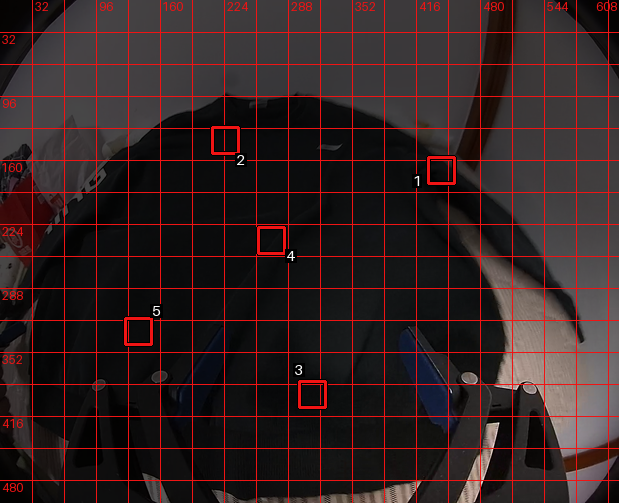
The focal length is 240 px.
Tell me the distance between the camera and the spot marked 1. The range from the camera to the spot marked 1 is 27.6 centimetres.
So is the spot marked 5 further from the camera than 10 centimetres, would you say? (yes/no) yes
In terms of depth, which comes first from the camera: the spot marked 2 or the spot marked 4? From the camera's viewpoint, the closer of the spot marked 2 and the spot marked 4 is the spot marked 4.
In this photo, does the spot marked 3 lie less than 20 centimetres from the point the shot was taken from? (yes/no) yes
